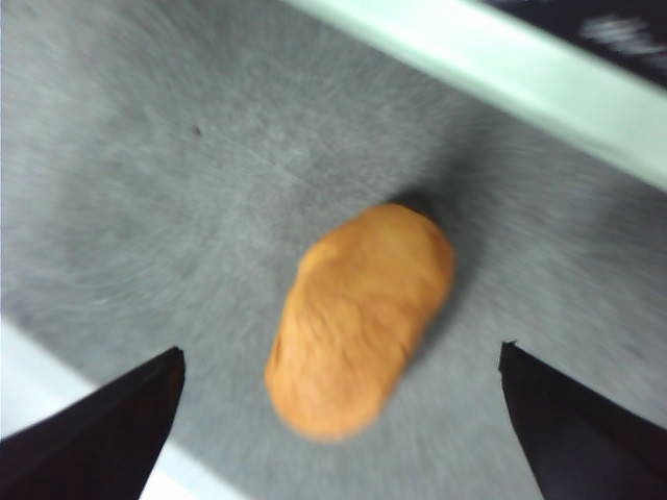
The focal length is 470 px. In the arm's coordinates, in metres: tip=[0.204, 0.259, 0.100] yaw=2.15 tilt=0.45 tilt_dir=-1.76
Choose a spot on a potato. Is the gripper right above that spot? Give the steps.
Potato: at (360, 318)
Spot straight below the gripper: (376, 333)
Gap right in the image ~ -0.006 m
Gap up in the image ~ 0.004 m
Image right, in the arm's axes = (cos(yaw), sin(yaw)) = (cos(2.15), sin(2.15)) = (-0.547, 0.837)
Image up, in the arm's axes = (-sin(yaw), cos(yaw)) = (-0.837, -0.547)
Move = gap right * image right + gap up * image up = -0.006 * (-0.547, 0.837) + 0.004 * (-0.837, -0.547) = (0.000, -0.007) m
New position = tip + move = (0.204, 0.259) + (0.000, -0.007) = (0.204, 0.252) m
Distance to move = sqrt(0.000**2 + (-0.007)**2) = 0.007 m
Lined up (within 0.02 m)? 0.007 < 0.02, so yes
